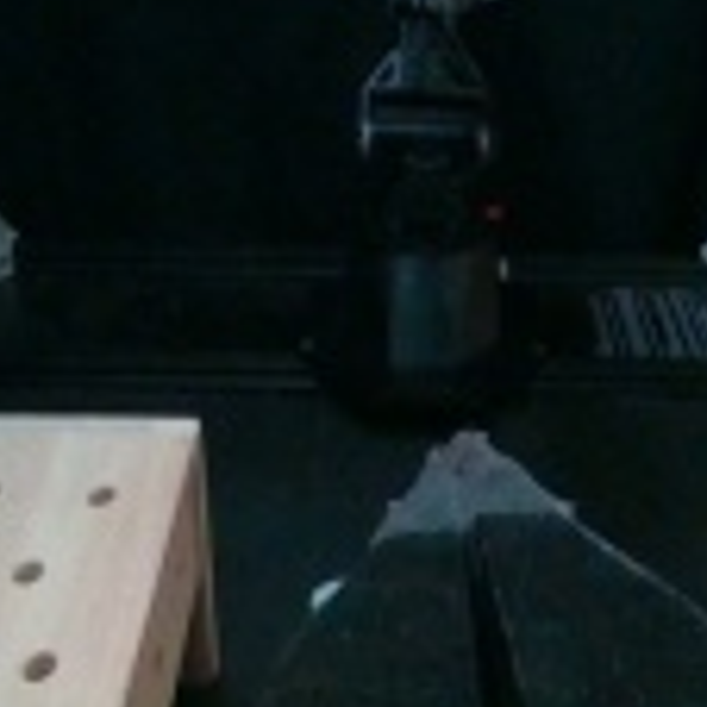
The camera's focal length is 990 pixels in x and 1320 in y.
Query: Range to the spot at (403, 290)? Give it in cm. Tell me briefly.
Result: I'd estimate 79.1 cm.
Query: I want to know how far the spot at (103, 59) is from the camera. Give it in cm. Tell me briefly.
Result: About 98.8 cm from the camera.
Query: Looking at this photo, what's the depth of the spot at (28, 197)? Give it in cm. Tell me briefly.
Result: The camera is 103.7 cm from the spot at (28, 197).
